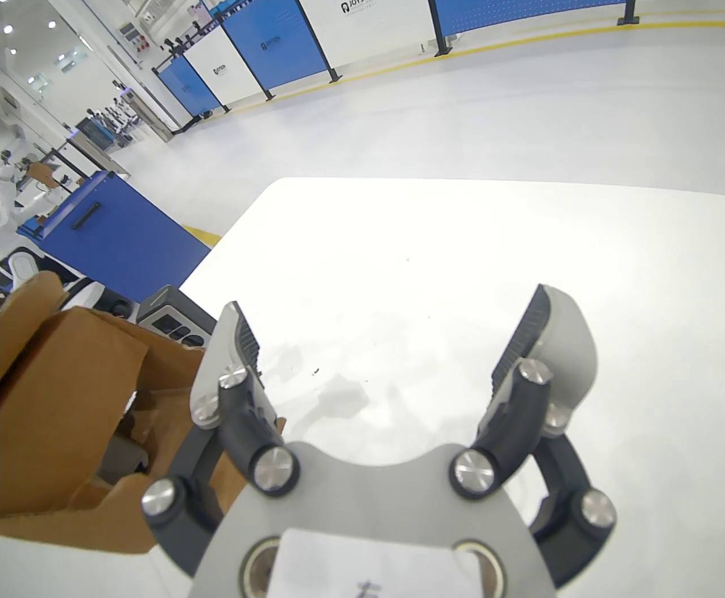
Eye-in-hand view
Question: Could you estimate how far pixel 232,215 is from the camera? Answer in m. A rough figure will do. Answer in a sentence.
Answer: The distance from the camera to pixel 232,215 is 2.2 m.

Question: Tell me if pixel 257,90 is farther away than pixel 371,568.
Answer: Yes.

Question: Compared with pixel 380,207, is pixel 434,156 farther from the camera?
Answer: Yes.

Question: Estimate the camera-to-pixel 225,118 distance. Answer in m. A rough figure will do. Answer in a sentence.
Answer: The estimated depth of pixel 225,118 from the camera is 4.2 m.

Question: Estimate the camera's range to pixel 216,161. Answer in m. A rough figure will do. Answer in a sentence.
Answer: The range from the camera to pixel 216,161 is 3.1 m.

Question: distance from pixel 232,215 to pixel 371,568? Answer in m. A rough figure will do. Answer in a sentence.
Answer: The 3D distance between pixel 232,215 and pixel 371,568 comes to 2.5 m.

